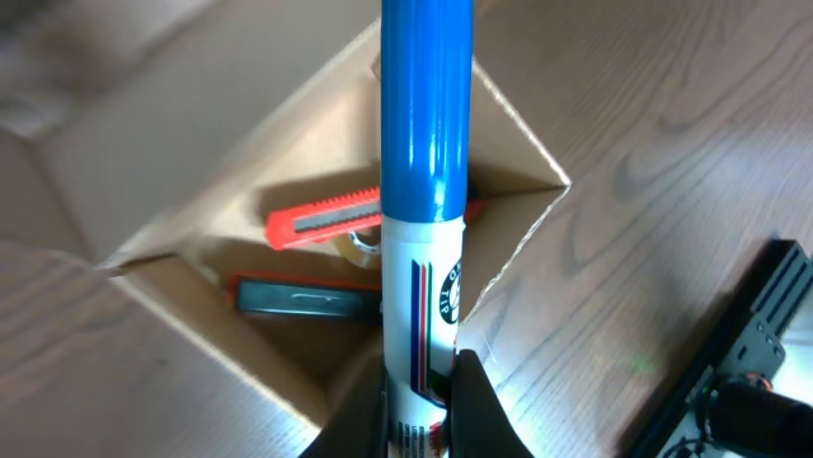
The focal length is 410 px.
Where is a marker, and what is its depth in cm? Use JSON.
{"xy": [424, 24], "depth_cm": 6.0}
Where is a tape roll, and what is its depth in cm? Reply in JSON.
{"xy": [357, 249], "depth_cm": 28.6}
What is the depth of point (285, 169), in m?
0.279
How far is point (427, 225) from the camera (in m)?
0.068
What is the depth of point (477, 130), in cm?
25.3
